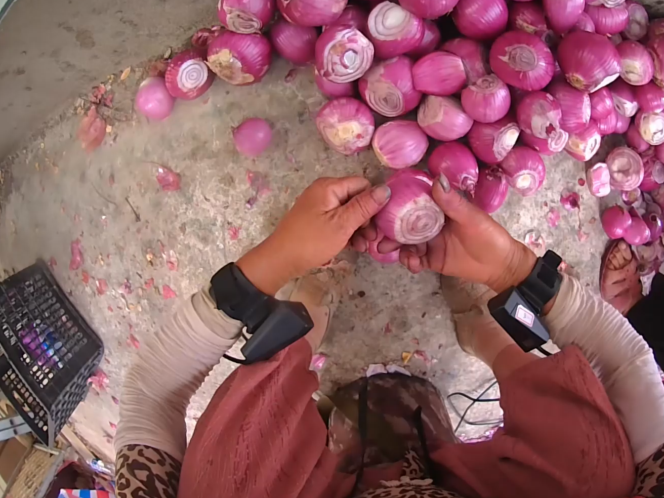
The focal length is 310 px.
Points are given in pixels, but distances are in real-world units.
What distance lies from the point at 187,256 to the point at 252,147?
244 millimetres

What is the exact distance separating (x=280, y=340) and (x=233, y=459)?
0.112 meters

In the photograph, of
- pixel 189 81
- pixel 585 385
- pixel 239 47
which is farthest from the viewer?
pixel 189 81

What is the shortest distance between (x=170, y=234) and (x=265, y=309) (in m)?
0.353

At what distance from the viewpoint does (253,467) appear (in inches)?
6.97

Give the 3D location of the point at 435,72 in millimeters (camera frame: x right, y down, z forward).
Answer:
(121, -223, 328)

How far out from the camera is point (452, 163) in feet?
1.258

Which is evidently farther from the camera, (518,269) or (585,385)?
(518,269)

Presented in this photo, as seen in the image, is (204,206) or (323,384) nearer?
(204,206)

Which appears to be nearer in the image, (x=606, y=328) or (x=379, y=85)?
(x=606, y=328)

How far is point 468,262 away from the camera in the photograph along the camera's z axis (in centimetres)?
29.2

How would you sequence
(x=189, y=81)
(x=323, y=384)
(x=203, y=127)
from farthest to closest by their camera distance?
(x=323, y=384) > (x=203, y=127) > (x=189, y=81)

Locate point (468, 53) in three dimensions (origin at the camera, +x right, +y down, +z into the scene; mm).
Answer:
(164, -253, 313)

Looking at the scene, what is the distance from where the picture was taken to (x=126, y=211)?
51.0 centimetres

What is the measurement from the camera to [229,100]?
0.438 m

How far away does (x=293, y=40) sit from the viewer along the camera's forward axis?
1.159 feet

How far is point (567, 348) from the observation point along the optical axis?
240 mm

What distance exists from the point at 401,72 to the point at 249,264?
0.288 m

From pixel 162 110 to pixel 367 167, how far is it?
35.6cm

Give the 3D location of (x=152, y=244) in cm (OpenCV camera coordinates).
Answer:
(-34.7, -0.6, 52.4)

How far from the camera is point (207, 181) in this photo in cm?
48.0

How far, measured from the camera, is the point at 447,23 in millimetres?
337

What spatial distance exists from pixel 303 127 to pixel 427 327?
0.402 m
